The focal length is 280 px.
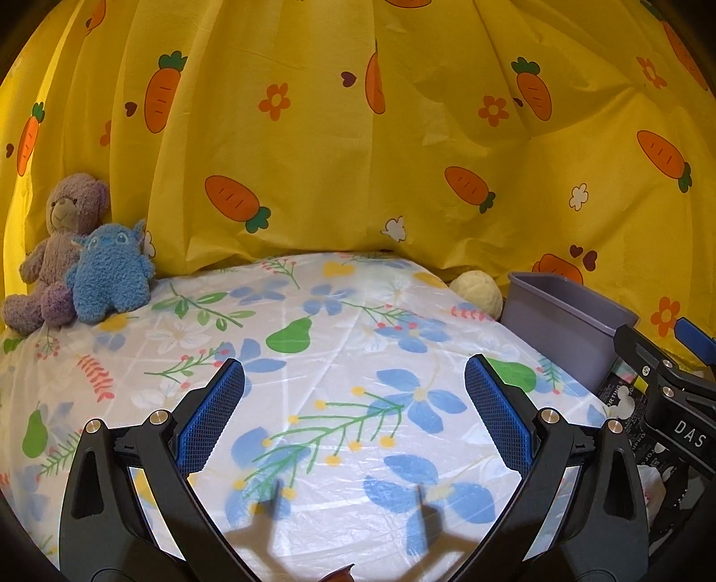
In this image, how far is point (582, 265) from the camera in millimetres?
489

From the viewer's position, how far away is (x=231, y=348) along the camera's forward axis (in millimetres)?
321

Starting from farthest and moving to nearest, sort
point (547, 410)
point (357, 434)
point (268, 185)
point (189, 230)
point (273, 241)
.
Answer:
point (273, 241) → point (268, 185) → point (189, 230) → point (357, 434) → point (547, 410)

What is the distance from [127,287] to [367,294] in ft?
1.419

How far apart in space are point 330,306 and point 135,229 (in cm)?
43.2

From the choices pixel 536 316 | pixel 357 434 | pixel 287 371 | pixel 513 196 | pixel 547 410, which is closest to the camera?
pixel 547 410

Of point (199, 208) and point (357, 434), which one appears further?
point (199, 208)

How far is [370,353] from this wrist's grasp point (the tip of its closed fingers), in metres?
0.207

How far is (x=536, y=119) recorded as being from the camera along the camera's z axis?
1.582ft

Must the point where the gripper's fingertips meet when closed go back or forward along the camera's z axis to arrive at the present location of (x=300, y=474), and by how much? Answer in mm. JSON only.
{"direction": "forward", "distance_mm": 46}

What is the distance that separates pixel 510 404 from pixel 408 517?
149mm

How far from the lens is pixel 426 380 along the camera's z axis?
28.8 cm

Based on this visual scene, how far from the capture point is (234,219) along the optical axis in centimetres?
53.7

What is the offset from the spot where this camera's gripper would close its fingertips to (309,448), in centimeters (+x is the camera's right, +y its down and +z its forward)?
(-3.8, 10.5, 7.0)

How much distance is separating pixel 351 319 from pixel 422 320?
0.107 metres

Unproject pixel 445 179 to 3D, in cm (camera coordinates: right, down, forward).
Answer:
(22.4, -25.9, 60.7)

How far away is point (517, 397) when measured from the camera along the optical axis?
7.5cm

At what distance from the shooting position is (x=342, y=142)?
1.465 feet

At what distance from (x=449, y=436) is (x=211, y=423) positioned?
0.711 feet

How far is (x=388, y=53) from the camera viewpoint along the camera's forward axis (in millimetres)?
424

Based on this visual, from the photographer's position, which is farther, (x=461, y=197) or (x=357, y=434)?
(x=461, y=197)

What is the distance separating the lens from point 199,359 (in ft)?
0.957

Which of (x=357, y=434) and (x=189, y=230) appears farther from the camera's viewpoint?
(x=189, y=230)

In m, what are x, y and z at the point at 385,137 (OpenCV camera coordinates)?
(0.058, -0.279, 0.459)

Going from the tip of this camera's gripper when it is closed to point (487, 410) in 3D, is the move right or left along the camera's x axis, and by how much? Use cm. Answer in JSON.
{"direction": "right", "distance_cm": 5.0}

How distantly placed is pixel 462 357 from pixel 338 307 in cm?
20.5

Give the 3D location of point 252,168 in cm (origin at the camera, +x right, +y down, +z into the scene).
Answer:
(-21.1, -24.2, 50.0)
